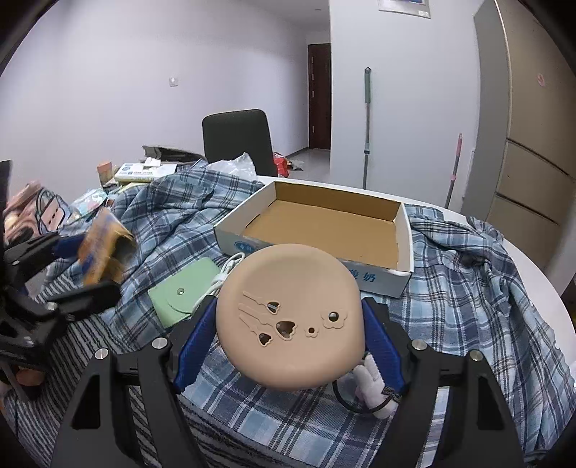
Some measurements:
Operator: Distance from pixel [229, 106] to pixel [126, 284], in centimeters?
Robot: Around 238.8 cm, point to point.
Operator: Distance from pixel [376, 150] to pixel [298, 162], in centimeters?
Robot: Around 223.9 cm, point to point.
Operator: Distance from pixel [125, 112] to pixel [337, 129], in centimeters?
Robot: Around 153.9 cm, point to point.
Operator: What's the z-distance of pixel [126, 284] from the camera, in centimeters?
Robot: That's 24.4 cm.
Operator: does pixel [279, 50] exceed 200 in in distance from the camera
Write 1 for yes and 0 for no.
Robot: 0
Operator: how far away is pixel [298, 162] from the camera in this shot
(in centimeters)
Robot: It's 334.2 cm away.
